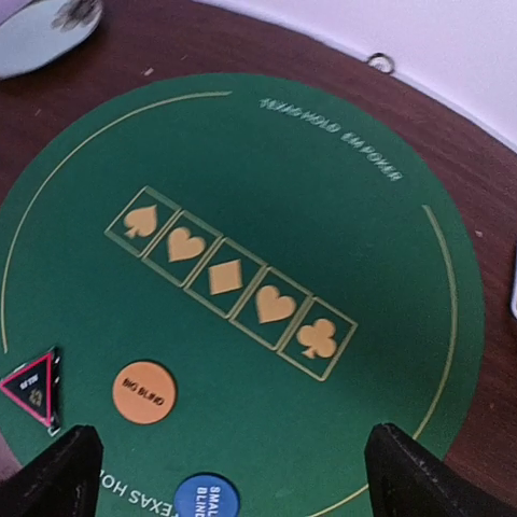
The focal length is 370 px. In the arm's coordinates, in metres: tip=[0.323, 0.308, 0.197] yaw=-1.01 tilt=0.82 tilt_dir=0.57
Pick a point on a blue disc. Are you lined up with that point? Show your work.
Blue disc: pixel (205, 494)
Spot straight below the gripper: (234, 422)
Error right in the image: about -0.024 m
Error up in the image: about -0.058 m
Image right, in the arm's axes = (cos(yaw), sin(yaw)) = (cos(-1.01), sin(-1.01)) = (0.532, -0.847)
Image up, in the arm's axes = (-sin(yaw), cos(yaw)) = (0.847, 0.532)
Move = error right * image right + error up * image up = -0.024 * (0.532, -0.847) + (-0.058) * (0.847, 0.532) = (-0.062, -0.011) m
Target = tip + move = (0.323, 0.308) + (-0.062, -0.011) = (0.261, 0.297) m
Distance to move = sqrt((-0.062)^2 + (-0.011)^2) = 0.063 m
Lined up (within 0.02 m)? 0.063 >= 0.02, so no
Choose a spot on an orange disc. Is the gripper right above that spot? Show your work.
Orange disc: pixel (144, 390)
Spot straight below the gripper: (234, 422)
Error right in the image: about -0.069 m
Error up in the image: about 0.023 m
Image right, in the arm's axes = (cos(yaw), sin(yaw)) = (cos(-1.01), sin(-1.01)) = (0.532, -0.847)
Image up, in the arm's axes = (-sin(yaw), cos(yaw)) = (0.847, 0.532)
Move = error right * image right + error up * image up = -0.069 * (0.532, -0.847) + 0.023 * (0.847, 0.532) = (-0.017, 0.071) m
Target = tip + move = (0.323, 0.308) + (-0.017, 0.071) = (0.306, 0.379) m
Distance to move = sqrt((-0.017)^2 + 0.071^2) = 0.073 m
Lined up (within 0.02 m)? 0.073 >= 0.02, so no
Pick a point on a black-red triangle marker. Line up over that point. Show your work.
Black-red triangle marker: pixel (32, 387)
Spot straight below the gripper: (234, 422)
Error right in the image: about -0.166 m
Error up in the image: about 0.018 m
Image right, in the arm's axes = (cos(yaw), sin(yaw)) = (cos(-1.01), sin(-1.01)) = (0.532, -0.847)
Image up, in the arm's axes = (-sin(yaw), cos(yaw)) = (0.847, 0.532)
Move = error right * image right + error up * image up = -0.166 * (0.532, -0.847) + 0.018 * (0.847, 0.532) = (-0.073, 0.150) m
Target = tip + move = (0.323, 0.308) + (-0.073, 0.150) = (0.250, 0.458) m
Distance to move = sqrt((-0.073)^2 + 0.150^2) = 0.167 m
Lined up before moving (within 0.02 m)? 0.167 >= 0.02, so no
